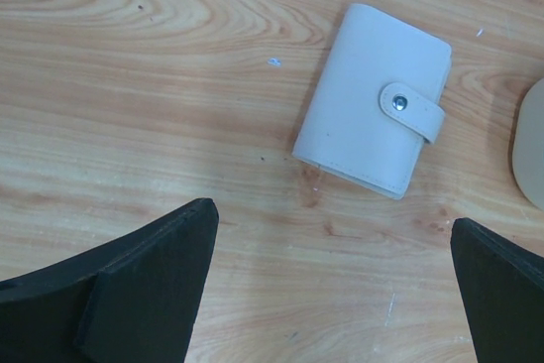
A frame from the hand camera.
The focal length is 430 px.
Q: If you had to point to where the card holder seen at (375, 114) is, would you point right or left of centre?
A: Right
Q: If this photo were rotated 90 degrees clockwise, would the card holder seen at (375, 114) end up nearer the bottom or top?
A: Bottom
